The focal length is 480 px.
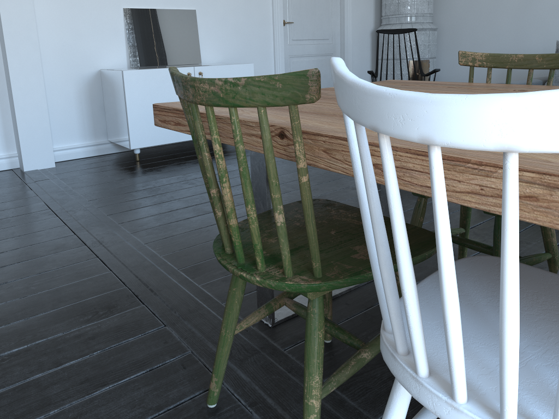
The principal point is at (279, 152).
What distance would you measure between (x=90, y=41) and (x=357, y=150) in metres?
3.85

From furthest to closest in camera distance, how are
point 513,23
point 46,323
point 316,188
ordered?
point 513,23 > point 316,188 > point 46,323

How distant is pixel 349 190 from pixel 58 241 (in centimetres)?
162

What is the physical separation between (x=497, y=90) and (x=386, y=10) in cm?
464

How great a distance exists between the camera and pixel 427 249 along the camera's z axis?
3.24 ft

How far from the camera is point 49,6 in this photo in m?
3.78

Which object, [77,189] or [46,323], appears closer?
[46,323]

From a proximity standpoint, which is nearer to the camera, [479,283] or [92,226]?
[479,283]

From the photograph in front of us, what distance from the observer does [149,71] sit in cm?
378

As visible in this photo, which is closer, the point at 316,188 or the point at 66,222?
the point at 66,222

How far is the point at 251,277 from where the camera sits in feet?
2.95

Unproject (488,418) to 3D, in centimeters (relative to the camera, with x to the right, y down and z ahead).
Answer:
(24, 30, 54)

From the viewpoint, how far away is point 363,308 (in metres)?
1.60

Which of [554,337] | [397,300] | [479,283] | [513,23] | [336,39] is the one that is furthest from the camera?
[336,39]

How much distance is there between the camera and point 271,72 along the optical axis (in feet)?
17.0

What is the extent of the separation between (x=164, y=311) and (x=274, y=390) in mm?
556

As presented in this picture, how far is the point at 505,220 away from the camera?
17.1 inches

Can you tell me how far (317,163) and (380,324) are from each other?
35.5 inches

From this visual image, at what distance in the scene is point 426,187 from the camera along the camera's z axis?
2.12 feet

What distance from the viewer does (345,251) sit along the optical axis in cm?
99

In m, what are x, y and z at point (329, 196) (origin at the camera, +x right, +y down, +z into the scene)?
(0.29, 0.26, 2.82)

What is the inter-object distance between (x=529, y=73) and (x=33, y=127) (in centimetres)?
341

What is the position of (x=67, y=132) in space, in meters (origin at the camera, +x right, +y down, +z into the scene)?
(-1.76, -0.16, 4.01)
